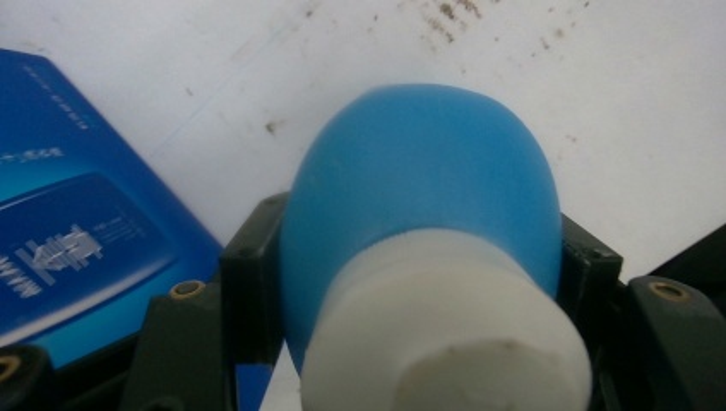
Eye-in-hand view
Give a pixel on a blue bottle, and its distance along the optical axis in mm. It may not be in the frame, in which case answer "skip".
x=418, y=172, 79 mm
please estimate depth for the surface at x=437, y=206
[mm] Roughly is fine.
Looks like 76 mm.
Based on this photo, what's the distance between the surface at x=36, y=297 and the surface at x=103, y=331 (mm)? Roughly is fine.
Looks like 28 mm.
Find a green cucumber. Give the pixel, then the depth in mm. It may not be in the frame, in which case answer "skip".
skip
